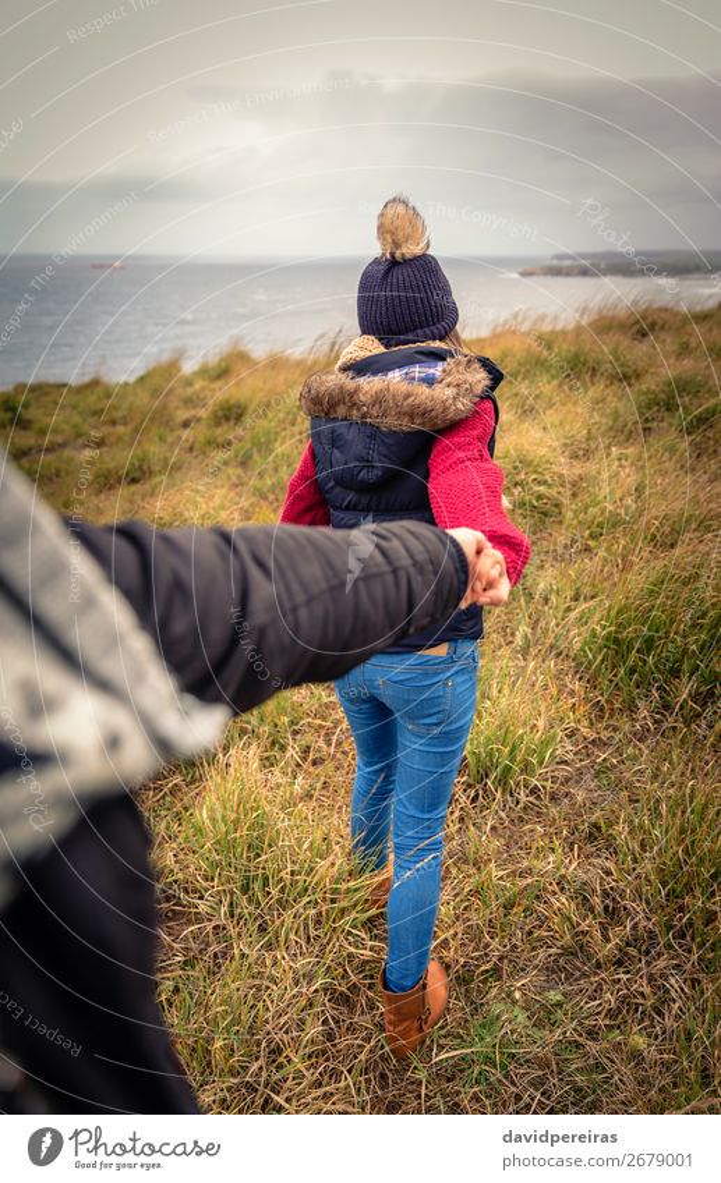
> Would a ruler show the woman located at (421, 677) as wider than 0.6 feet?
Yes.
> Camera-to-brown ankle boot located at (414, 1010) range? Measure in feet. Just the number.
5.8
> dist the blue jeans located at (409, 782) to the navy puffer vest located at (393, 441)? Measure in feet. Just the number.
2.3
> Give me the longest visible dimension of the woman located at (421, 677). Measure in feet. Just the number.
5.4
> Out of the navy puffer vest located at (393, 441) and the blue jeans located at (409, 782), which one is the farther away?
blue jeans
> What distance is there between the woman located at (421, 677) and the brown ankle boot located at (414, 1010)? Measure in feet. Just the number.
2.6
